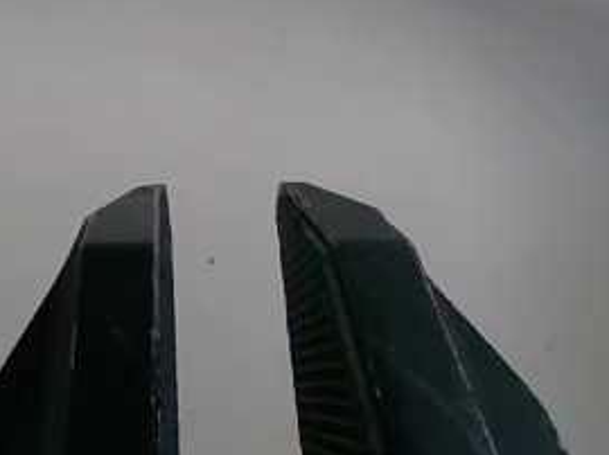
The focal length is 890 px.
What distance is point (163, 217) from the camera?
0.09 meters

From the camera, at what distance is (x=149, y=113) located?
0.563 feet

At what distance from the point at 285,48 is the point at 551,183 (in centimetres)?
6.3

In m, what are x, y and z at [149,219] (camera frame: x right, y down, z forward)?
(-0.015, -0.001, 0.084)

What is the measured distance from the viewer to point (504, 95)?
213 millimetres

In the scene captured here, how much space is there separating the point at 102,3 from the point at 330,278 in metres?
0.14

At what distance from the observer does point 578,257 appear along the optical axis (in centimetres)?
17.9

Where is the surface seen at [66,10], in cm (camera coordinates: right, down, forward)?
(-5.3, -4.8, 19.0)

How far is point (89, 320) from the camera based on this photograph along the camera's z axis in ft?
0.23

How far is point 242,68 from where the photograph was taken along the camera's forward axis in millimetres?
191

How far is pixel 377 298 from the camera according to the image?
0.244 feet

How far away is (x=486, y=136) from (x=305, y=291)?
0.12 meters

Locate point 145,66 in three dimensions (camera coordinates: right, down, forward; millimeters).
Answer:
(-33, -34, 182)

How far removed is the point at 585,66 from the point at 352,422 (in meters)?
0.19

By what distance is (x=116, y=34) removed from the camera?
0.19 meters

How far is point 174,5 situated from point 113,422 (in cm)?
15.6

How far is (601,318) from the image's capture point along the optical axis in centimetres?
16.8
